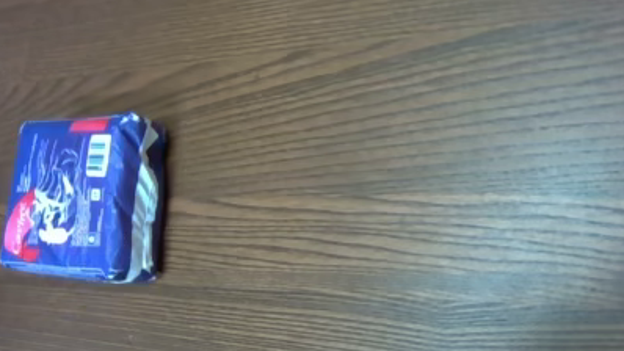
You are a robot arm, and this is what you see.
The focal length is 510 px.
The purple pack near (82, 226) — how wide is it in reality? Report lengths in centimeters.
=> About 12.7 cm.
Guess how far the purple pack near (82, 226) is from the lens. Report lengths in centimeters.
=> About 38.9 cm.
